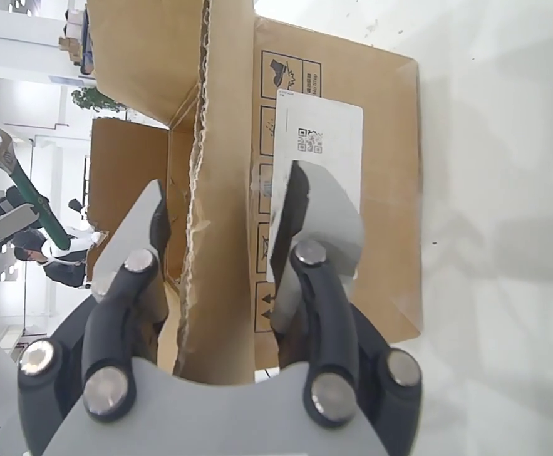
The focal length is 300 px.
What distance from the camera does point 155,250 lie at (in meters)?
0.086

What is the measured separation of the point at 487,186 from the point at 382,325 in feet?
0.399

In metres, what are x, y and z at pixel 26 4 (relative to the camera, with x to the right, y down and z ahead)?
(-4.608, -4.120, 4.209)

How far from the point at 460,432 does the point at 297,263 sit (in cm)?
24.5

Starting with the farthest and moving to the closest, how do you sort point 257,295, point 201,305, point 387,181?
point 387,181
point 257,295
point 201,305

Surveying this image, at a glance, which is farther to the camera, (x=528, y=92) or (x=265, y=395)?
(x=528, y=92)

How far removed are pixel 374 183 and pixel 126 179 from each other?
0.286 metres

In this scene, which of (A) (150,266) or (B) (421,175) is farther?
(B) (421,175)

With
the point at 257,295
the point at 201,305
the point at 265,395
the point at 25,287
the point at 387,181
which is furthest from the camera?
the point at 25,287

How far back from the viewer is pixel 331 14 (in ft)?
1.083

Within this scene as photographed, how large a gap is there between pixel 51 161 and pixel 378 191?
25.382 ft

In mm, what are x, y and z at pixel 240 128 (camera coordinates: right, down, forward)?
(-14, -39, 112)

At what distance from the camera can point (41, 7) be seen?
4231mm

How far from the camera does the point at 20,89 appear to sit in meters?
5.140

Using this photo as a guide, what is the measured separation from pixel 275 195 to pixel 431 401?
212mm

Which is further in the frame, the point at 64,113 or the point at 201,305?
the point at 64,113

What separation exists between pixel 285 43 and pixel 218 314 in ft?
0.574

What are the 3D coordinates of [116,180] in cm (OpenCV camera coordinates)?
(-19.7, -5.8, 34.1)

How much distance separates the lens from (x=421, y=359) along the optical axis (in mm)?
271

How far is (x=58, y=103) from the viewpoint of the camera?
5512 millimetres

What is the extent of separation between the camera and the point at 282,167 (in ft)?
0.630

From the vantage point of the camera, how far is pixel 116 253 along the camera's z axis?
83 mm

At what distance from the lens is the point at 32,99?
5304 mm
